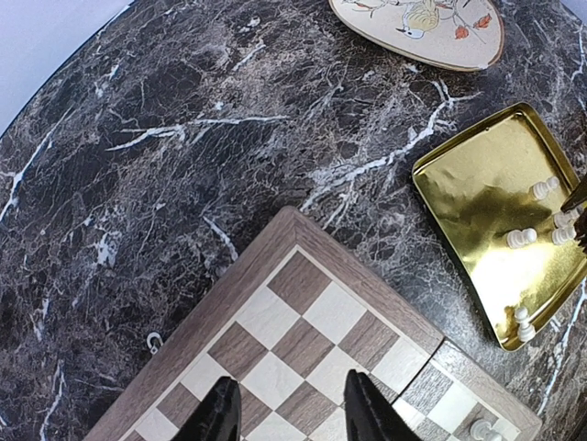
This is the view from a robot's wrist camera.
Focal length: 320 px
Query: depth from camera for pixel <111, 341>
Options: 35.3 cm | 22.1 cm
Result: 22.1 cm
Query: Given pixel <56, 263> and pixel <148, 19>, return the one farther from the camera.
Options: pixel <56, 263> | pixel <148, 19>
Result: pixel <148, 19>
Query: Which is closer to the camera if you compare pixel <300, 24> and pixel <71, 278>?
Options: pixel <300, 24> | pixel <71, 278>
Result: pixel <71, 278>
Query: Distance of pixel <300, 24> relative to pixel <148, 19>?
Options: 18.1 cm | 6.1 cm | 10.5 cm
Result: 18.1 cm
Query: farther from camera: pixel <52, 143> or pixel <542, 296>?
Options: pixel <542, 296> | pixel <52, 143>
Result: pixel <52, 143>
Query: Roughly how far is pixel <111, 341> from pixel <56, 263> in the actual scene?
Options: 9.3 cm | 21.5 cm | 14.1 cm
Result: 9.3 cm
